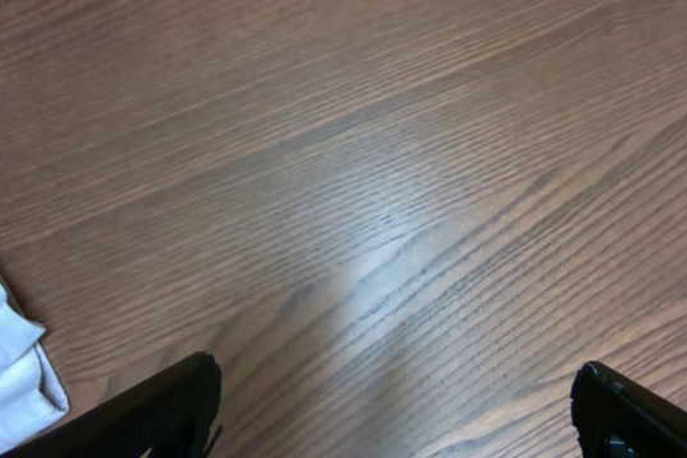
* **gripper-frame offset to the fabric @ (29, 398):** Left: 8 in; down: 4 in; forward: 3 in
